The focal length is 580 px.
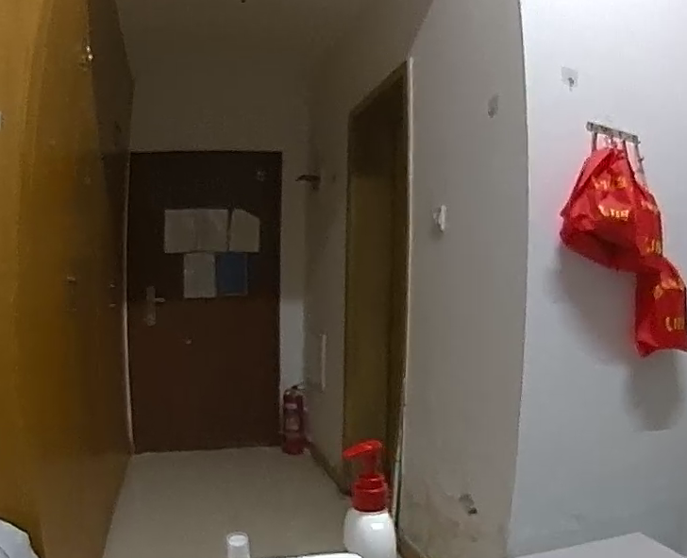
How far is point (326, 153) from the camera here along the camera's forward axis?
11.515ft

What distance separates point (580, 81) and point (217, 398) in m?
3.114

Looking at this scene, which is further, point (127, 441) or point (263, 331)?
point (263, 331)

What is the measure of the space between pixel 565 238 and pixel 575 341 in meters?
0.287

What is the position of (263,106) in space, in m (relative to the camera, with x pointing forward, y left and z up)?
(3.998, 0.548, 1.252)

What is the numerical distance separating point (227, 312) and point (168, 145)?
48.83 inches

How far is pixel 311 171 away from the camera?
3.895m

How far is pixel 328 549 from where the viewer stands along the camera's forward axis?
7.377 ft

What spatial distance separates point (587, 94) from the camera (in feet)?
5.120

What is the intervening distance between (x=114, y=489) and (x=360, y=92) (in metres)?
2.380

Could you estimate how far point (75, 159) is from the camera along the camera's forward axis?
195.0cm

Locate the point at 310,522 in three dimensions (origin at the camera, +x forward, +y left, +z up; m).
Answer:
(2.571, 0.157, -1.143)

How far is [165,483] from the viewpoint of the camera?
3.075 m

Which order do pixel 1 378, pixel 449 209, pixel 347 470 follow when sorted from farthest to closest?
pixel 347 470
pixel 449 209
pixel 1 378

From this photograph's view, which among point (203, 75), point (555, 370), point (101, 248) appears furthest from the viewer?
point (203, 75)

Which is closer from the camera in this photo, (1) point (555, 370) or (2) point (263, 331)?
(1) point (555, 370)

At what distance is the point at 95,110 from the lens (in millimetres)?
2341

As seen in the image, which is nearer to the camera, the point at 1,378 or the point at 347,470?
the point at 1,378

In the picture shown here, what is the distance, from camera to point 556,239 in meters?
1.511

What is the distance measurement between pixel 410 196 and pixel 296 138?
199.9 cm

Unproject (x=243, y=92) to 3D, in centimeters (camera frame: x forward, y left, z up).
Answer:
(396.3, 68.4, 136.1)

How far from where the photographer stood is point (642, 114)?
161.9 centimetres

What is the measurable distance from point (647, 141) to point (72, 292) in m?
1.982
